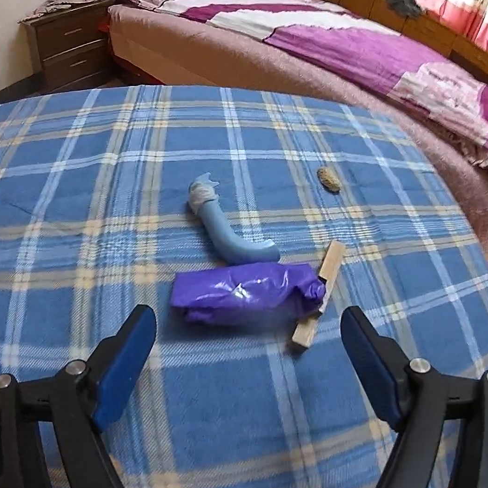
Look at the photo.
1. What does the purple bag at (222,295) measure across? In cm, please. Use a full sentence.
The purple bag at (222,295) is approximately 2.9 cm in width.
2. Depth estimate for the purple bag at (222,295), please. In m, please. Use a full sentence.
From where the picture was taken, the purple bag at (222,295) is about 0.133 m away.
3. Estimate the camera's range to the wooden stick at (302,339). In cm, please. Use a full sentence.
The distance between the lens and the wooden stick at (302,339) is 13.9 cm.
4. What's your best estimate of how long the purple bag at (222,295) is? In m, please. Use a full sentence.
The maximum extent of the purple bag at (222,295) is roughly 0.074 m.
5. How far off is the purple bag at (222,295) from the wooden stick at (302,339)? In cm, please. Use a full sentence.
The direct distance between the wooden stick at (302,339) and the purple bag at (222,295) works out to 4.8 cm.
